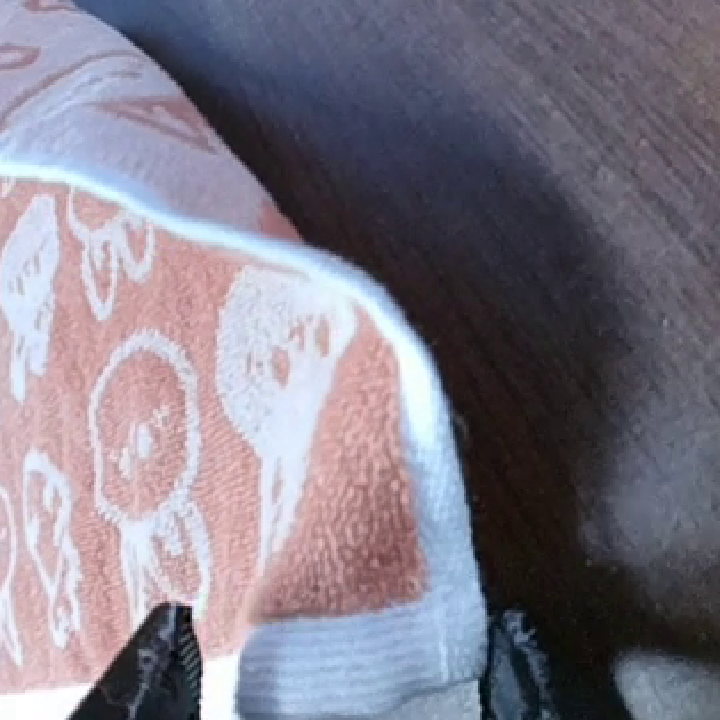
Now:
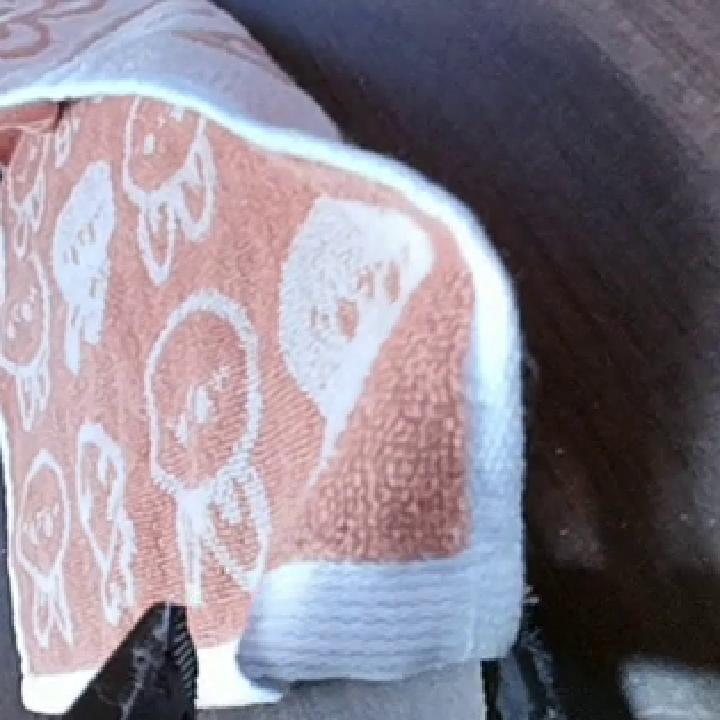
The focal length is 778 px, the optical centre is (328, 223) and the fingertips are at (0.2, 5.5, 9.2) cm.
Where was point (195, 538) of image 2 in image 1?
[139, 568]
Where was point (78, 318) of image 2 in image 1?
[24, 349]
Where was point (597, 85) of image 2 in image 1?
[517, 158]
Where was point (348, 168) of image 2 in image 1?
[269, 256]
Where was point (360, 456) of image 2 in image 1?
[319, 522]
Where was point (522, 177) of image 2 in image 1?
[444, 241]
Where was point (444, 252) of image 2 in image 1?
[365, 325]
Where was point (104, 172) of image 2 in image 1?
[49, 206]
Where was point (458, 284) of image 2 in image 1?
[381, 354]
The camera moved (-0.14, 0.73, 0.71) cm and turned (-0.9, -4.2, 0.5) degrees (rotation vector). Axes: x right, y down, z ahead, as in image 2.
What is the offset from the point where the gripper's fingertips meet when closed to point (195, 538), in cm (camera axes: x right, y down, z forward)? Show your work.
In image 1: (139, 568)
Lens distortion: too large to triangulate
Estimated depth ≈ 15.3 cm
Right of the camera ≈ -2.8 cm
Down from the camera ≈ 6.6 cm
From the fingertips = (right, down, depth) - fingertips = (-2.8, 6.6, 15.3) - (0.2, 5.5, 9.2) = (-3.0, 1.1, 6.1) cm
Would the fingertips close on that exact spot? no
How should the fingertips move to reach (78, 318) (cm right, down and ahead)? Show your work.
In image 1: (24, 349)
Lens distortion: too large to triangulate
Estimated depth ≈ 22.5 cm
Right of the camera ≈ -7.5 cm
Down from the camera ≈ 2.9 cm
From the fingertips = (right, down, depth) - fingertips = (-7.5, 2.9, 22.5) - (0.2, 5.5, 9.2) = (-7.7, -2.6, 13.3) cm
Would the fingertips close on that exact spot? no
